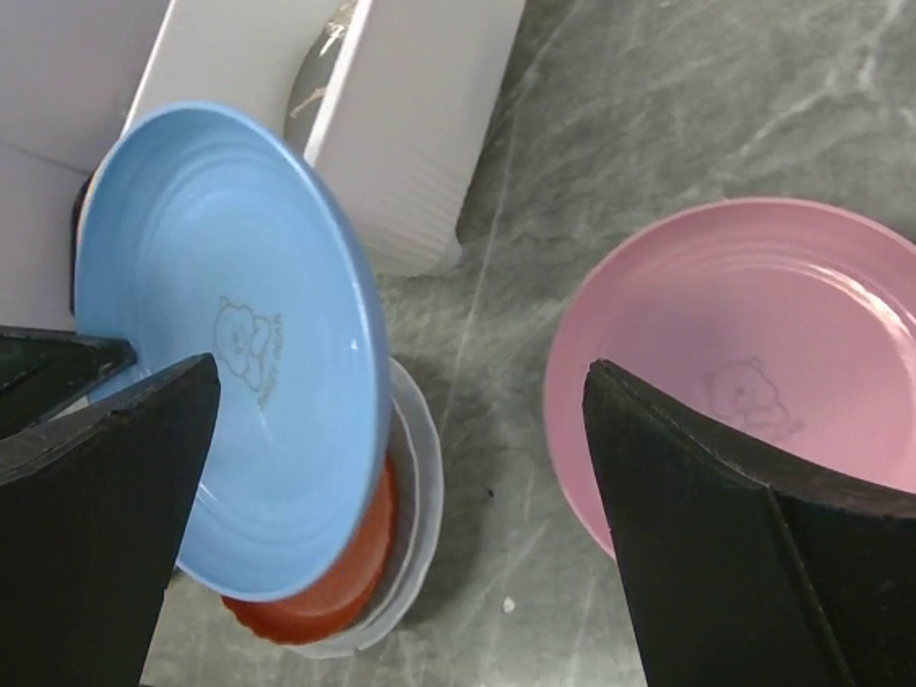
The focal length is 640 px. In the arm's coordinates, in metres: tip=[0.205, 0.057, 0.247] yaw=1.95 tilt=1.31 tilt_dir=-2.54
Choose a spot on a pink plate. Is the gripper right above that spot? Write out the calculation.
Pink plate: pixel (769, 312)
Going straight down, the gripper lands at: (726, 457)
Offset right in the image: about 0.032 m
Offset up in the image: about 0.070 m
Image right, in the arm's axes = (cos(yaw), sin(yaw)) = (cos(1.95), sin(1.95)) = (-0.370, 0.929)
Image up, in the arm's axes = (-sin(yaw), cos(yaw)) = (-0.929, -0.370)
Move = offset right * image right + offset up * image up = 0.032 * (-0.370, 0.929) + 0.070 * (-0.929, -0.370) = (-0.077, 0.004) m
Target = tip + move = (0.205, 0.057) + (-0.077, 0.004) = (0.128, 0.061) m
Length of the move = sqrt((-0.077)^2 + 0.004^2) = 0.077 m
Lined up (within 0.02 m)? 0.077 >= 0.02, so no
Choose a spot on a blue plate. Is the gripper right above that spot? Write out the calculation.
Blue plate: pixel (220, 249)
Going straight down, the gripper lands at: (726, 457)
Offset right in the image: about -0.126 m
Offset up in the image: about 0.076 m
Image right, in the arm's axes = (cos(yaw), sin(yaw)) = (cos(1.95), sin(1.95)) = (-0.370, 0.929)
Image up, in the arm's axes = (-sin(yaw), cos(yaw)) = (-0.929, -0.370)
Move = offset right * image right + offset up * image up = -0.126 * (-0.370, 0.929) + 0.076 * (-0.929, -0.370) = (-0.024, -0.145) m
Target = tip + move = (0.205, 0.057) + (-0.024, -0.145) = (0.181, -0.088) m
Length of the move = sqrt((-0.024)^2 + (-0.145)^2) = 0.147 m
Lined up (within 0.02 m)? 0.147 >= 0.02, so no
